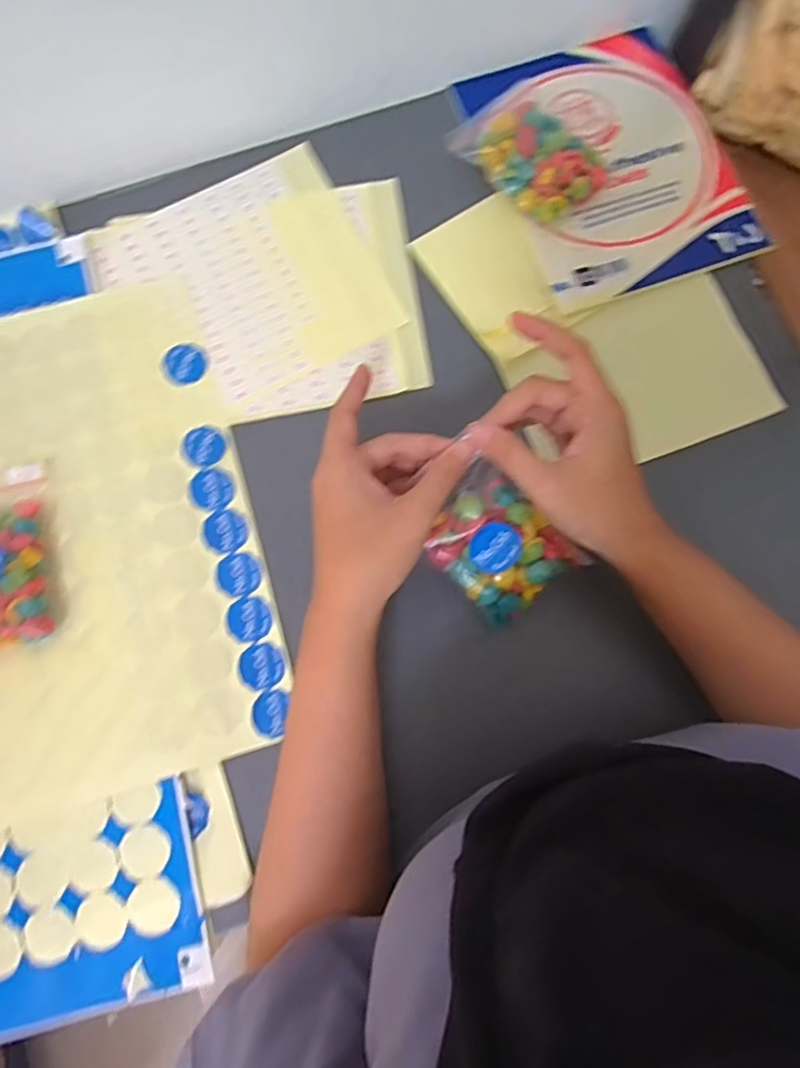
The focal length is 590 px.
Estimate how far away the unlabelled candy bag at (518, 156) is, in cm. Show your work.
Edge pixels: (480, 112), (586, 204)
True size: about 9.9 cm
Size in pixels = sqrt((586 - 480)^2 + (204 - 112)^2) = 140 px
Distance from the camera = focal length * true size / size in pixels = 590 * 9.9 / 140 = 41.7 cm
